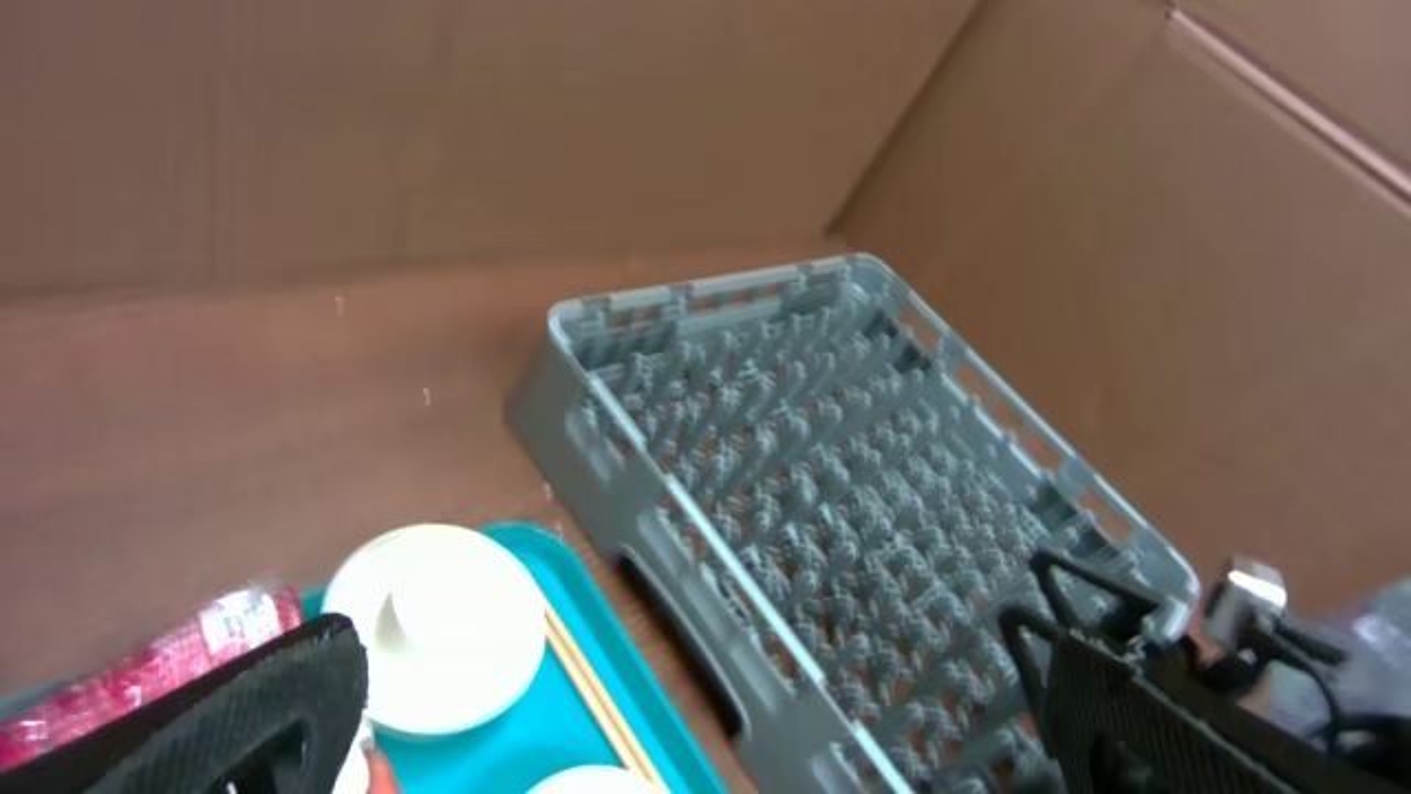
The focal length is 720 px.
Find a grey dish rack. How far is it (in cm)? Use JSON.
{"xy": [785, 444], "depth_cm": 69.6}
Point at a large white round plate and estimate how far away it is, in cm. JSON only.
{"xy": [453, 642], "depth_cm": 35.9}
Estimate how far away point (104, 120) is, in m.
0.417
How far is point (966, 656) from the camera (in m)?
0.599
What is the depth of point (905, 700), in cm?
56.6
